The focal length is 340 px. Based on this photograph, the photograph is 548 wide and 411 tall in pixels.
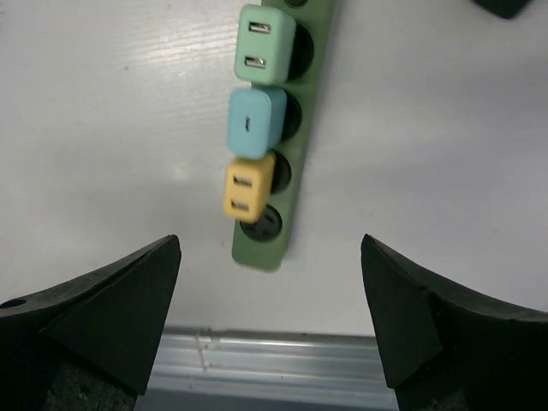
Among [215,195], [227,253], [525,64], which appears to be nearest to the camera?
[525,64]

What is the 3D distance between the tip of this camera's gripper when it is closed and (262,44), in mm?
114

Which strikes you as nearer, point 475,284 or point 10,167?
point 475,284

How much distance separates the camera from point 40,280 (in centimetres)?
40.9

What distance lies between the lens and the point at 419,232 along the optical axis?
11.46 inches

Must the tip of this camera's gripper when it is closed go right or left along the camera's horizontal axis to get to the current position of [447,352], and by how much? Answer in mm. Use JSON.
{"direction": "right", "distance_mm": 41}

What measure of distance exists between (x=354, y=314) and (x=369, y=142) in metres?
0.174

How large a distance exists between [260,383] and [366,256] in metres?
0.325

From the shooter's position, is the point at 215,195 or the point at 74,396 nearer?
the point at 74,396

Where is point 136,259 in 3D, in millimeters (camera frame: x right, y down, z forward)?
(-49, 19, 114)

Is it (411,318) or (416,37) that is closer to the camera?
(411,318)

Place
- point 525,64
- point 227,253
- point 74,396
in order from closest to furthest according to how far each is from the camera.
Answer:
point 74,396
point 525,64
point 227,253

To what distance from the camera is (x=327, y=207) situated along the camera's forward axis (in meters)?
0.299

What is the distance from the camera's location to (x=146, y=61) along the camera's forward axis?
280mm

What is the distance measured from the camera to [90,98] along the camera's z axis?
0.996ft

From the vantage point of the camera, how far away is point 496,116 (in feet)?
0.806

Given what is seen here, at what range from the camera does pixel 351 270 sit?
1.045 feet

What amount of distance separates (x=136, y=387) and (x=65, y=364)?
0.042 m

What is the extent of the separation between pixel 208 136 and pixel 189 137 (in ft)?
0.059

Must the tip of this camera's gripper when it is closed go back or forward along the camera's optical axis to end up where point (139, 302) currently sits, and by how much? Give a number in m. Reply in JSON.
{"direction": "back", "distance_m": 0.039}

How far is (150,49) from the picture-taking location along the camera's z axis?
27.6 cm

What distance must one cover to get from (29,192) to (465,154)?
1.405 ft

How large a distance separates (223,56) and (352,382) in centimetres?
35.3

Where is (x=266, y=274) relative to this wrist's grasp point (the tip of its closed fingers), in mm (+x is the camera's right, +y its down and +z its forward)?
(-9, 53, 190)

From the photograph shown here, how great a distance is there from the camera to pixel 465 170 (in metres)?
0.264

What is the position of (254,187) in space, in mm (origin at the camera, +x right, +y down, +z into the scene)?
(-17, -10, 220)

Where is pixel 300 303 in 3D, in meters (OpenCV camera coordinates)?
(0.020, 0.102, 0.345)
